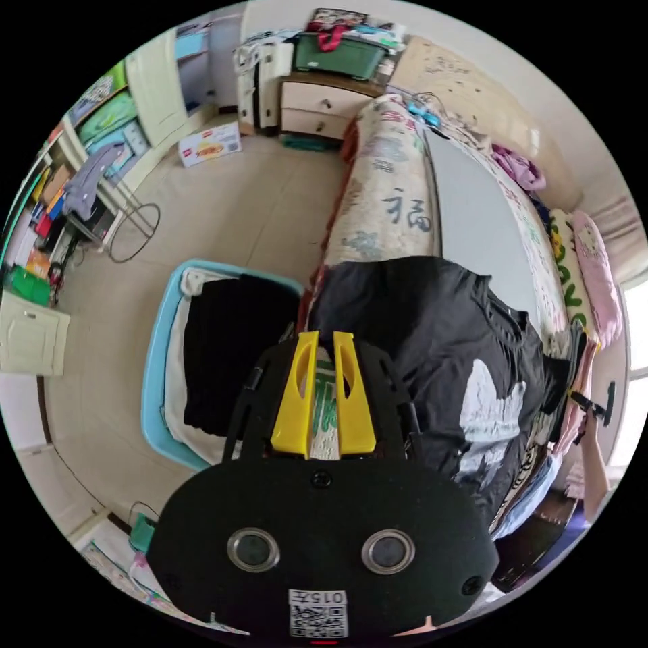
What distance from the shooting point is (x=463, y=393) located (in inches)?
9.78

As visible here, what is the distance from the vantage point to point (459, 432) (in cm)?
23.5

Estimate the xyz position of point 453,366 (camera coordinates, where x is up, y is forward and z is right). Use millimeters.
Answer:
(-55, 252, 199)

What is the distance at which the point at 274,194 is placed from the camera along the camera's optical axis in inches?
30.06

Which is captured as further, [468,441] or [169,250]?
[169,250]

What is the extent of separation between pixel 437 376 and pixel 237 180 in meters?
1.175

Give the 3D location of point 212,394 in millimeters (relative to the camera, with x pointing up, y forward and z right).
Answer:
(-141, 362, -249)

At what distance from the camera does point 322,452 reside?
8.67 inches

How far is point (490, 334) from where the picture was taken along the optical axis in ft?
0.907

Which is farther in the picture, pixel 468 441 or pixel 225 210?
pixel 225 210

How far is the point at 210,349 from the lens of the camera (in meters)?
0.373

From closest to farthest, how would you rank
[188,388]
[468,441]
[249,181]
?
[468,441] → [188,388] → [249,181]

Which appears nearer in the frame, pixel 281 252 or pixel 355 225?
pixel 355 225

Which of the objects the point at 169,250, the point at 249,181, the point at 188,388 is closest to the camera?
the point at 188,388

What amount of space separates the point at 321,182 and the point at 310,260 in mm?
504

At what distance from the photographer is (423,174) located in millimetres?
349

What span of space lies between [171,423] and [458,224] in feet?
2.843

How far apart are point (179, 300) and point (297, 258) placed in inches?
18.46

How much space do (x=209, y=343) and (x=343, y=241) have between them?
346 mm

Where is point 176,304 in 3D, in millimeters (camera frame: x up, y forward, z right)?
(72, 411, -399)

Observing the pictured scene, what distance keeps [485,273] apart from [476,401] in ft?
0.869

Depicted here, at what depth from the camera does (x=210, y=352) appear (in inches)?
14.65

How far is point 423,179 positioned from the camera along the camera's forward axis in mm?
344
